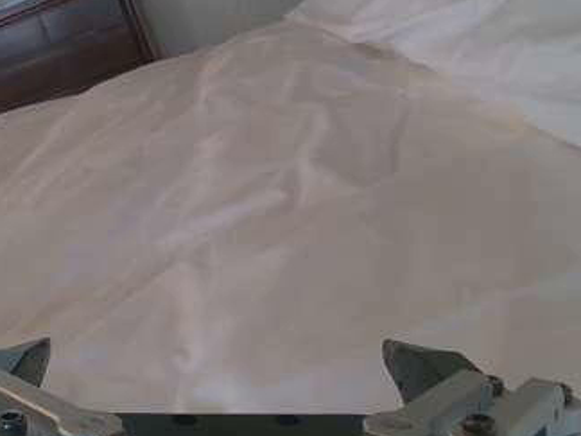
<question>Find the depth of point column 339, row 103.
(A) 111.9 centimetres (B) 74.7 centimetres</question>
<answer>B</answer>
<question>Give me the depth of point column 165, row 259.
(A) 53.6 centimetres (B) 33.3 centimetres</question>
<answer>A</answer>
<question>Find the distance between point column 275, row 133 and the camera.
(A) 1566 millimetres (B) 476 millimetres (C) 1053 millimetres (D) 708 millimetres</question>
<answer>D</answer>
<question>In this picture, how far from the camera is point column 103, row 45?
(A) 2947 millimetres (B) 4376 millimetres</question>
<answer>A</answer>
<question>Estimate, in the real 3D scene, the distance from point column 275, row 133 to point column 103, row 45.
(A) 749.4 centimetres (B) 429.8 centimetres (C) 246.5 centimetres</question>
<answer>C</answer>
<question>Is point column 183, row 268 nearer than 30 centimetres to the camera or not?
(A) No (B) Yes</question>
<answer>A</answer>
